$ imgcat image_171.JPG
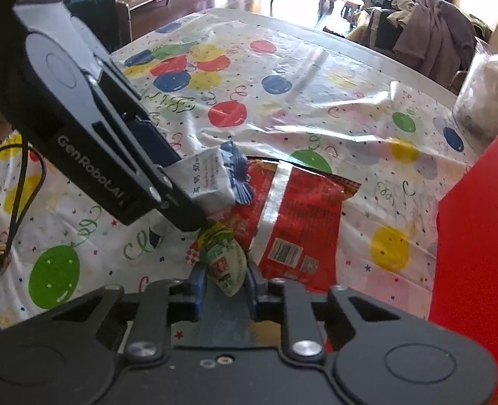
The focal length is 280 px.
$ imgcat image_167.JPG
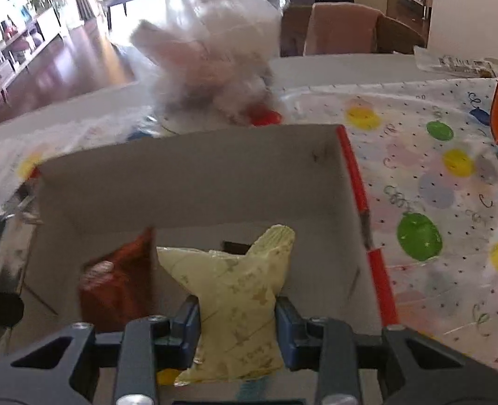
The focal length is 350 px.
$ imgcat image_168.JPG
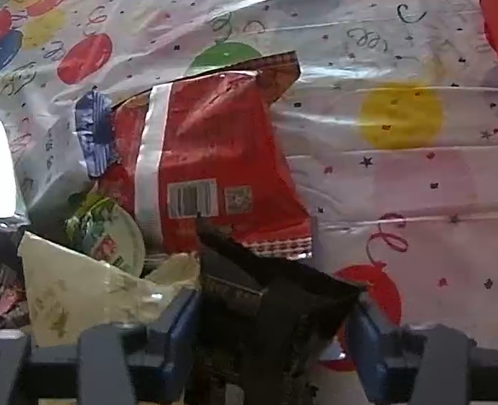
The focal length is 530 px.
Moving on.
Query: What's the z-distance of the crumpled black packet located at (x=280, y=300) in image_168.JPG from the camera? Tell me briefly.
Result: About 13.0 cm from the camera.
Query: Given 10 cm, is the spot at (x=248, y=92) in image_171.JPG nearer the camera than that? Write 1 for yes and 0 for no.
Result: 0
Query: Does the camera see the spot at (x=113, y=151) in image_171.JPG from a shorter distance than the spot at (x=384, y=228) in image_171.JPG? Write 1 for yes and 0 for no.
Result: 1
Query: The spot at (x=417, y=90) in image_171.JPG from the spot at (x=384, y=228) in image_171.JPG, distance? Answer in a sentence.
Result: I get 32.6 cm.
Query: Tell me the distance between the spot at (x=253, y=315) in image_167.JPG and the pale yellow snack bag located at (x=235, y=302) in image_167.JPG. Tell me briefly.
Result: roughly 0.9 cm
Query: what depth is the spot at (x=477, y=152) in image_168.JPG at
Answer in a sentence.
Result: It's 22.1 cm away.
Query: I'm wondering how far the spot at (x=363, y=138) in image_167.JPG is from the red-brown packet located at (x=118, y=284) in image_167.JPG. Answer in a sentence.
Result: That's roughly 32.0 cm.
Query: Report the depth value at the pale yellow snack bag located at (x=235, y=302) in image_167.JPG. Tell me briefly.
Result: About 13.3 cm from the camera.
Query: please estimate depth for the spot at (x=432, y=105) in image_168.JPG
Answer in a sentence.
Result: The depth is 24.1 cm.
